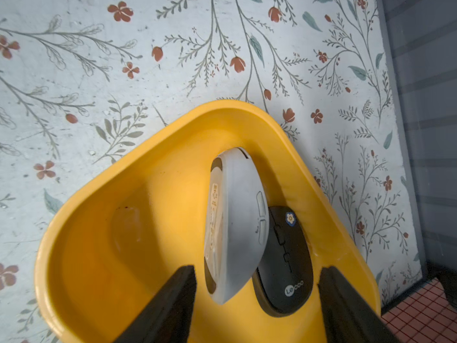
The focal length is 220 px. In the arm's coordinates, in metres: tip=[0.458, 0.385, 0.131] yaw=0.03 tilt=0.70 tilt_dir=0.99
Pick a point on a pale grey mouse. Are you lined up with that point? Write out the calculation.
Pale grey mouse: pixel (238, 225)
Going straight down, the gripper lands at: (228, 245)
Gap right in the image ≈ 0.005 m
Gap up in the image ≈ 0.011 m
Image right, in the arm's axes = (cos(yaw), sin(yaw)) = (cos(0.03), sin(0.03)) = (1.000, 0.030)
Image up, in the arm's axes = (-sin(yaw), cos(yaw)) = (-0.030, 1.000)
Move = gap right · image right + gap up · image up = 0.005 · (1.000, 0.030) + 0.011 · (-0.030, 1.000) = (0.005, 0.011) m
Target = tip + move = (0.458, 0.385) + (0.005, 0.011) = (0.463, 0.396) m
Distance to move = √(0.005² + 0.011²) = 0.012 m
Lined up (within 0.02 m)? 0.012 < 0.02, so yes
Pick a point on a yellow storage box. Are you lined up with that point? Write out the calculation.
Yellow storage box: pixel (160, 138)
Going straight down, the gripper lands at: (228, 245)
Gap right in the image ≈ -0.042 m
Gap up in the image ≈ 0.061 m
Image right, in the arm's axes = (cos(yaw), sin(yaw)) = (cos(0.03), sin(0.03)) = (1.000, 0.030)
Image up, in the arm's axes = (-sin(yaw), cos(yaw)) = (-0.030, 1.000)
Move = gap right · image right + gap up · image up = -0.042 · (1.000, 0.030) + 0.061 · (-0.030, 1.000) = (-0.044, 0.060) m
Target = tip + move = (0.458, 0.385) + (-0.044, 0.060) = (0.414, 0.445) m
Distance to move = √((-0.044)² + 0.060²) = 0.074 m
Lined up (within 0.02 m)? 0.074 ≥ 0.02, so no
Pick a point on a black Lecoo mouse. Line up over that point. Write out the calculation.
Black Lecoo mouse: pixel (284, 258)
Going straight down, the gripper lands at: (228, 245)
Gap right in the image ≈ 0.062 m
Gap up in the image ≈ -0.027 m
Image right, in the arm's axes = (cos(yaw), sin(yaw)) = (cos(0.03), sin(0.03)) = (1.000, 0.030)
Image up, in the arm's axes = (-sin(yaw), cos(yaw)) = (-0.030, 1.000)
Move = gap right · image right + gap up · image up = 0.062 · (1.000, 0.030) + (-0.027) · (-0.030, 1.000) = (0.063, -0.025) m
Target = tip + move = (0.458, 0.385) + (0.063, -0.025) = (0.521, 0.360) m
Distance to move = √(0.063² + (-0.025)²) = 0.068 m
Already lined up (within 0.02 m)? 0.068 ≥ 0.02, so no
